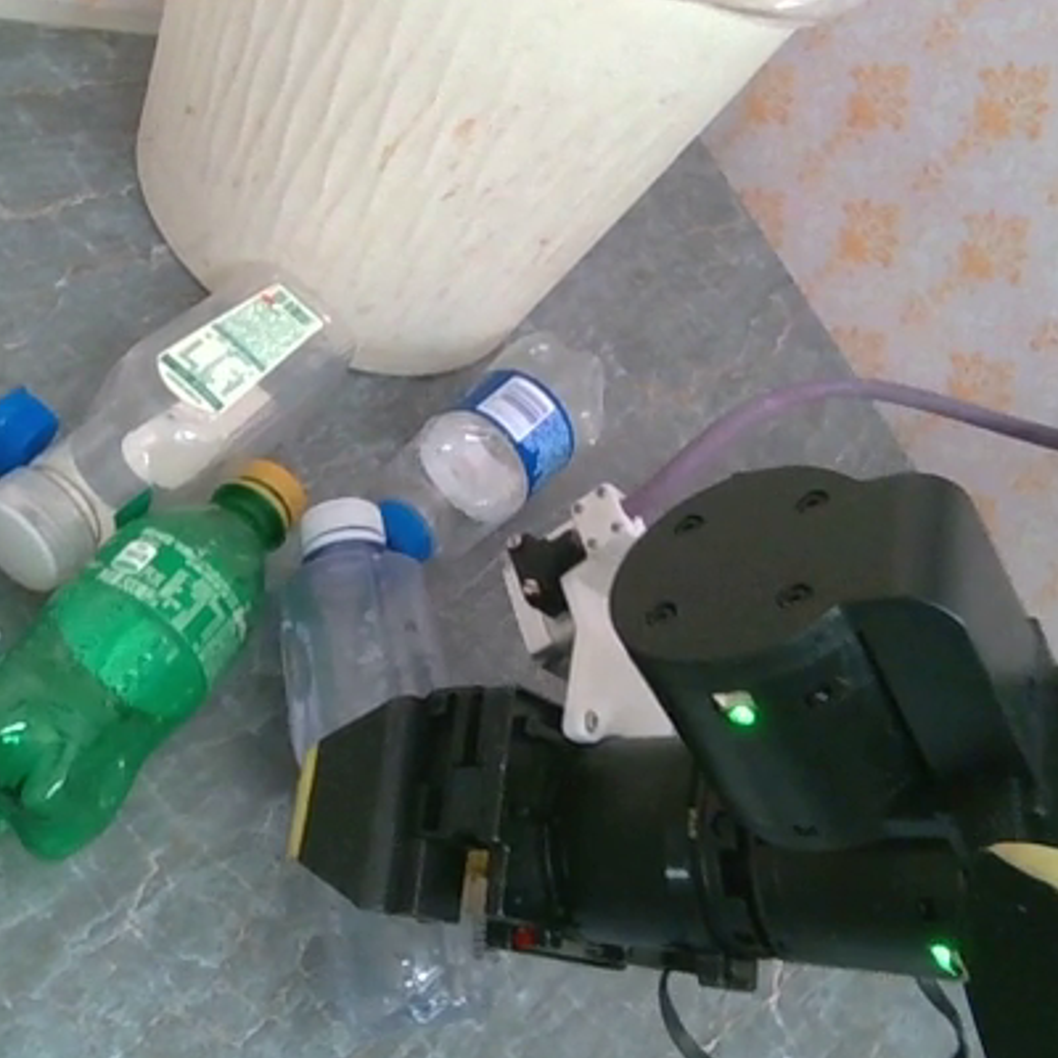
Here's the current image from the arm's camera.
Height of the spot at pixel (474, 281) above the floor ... 7.7 cm.
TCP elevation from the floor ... 27.3 cm.
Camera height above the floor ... 36.0 cm.
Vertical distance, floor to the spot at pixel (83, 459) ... 4.4 cm.
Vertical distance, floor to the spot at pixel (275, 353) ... 6.0 cm.
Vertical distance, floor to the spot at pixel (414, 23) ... 17.9 cm.
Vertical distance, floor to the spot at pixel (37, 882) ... 0.0 cm.
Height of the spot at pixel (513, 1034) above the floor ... 0.0 cm.
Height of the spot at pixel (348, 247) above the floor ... 7.5 cm.
